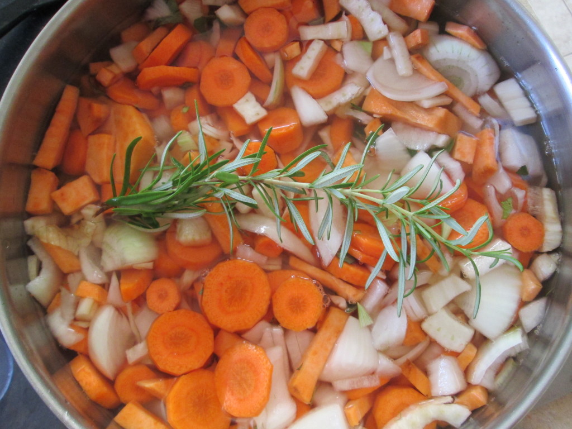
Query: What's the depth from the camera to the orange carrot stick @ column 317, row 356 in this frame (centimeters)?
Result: 24.0cm.
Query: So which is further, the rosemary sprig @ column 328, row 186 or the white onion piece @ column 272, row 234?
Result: The white onion piece.
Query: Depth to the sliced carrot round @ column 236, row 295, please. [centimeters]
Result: 24.2cm.
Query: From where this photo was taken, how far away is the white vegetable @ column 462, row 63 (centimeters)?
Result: 25.8cm.
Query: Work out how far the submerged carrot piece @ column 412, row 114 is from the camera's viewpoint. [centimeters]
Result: 25.3cm.
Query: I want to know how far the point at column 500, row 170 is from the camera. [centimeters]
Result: 25.3cm.
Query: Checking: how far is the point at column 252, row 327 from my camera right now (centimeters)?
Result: 24.6cm.
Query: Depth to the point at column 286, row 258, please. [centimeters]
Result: 25.4cm.
